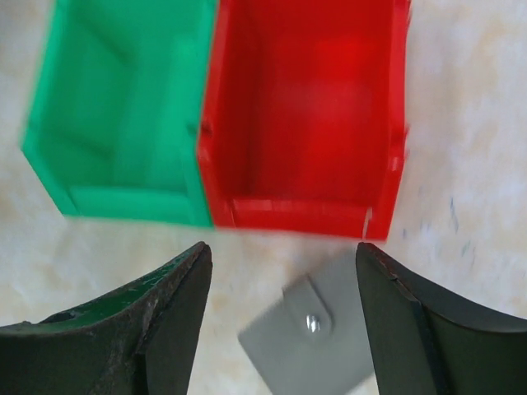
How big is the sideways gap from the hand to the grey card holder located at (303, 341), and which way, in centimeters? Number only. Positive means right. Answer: 1.0
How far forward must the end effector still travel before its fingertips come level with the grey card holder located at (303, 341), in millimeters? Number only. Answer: 8
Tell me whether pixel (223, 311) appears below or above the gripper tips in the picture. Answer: below
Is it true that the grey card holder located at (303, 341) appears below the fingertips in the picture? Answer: yes
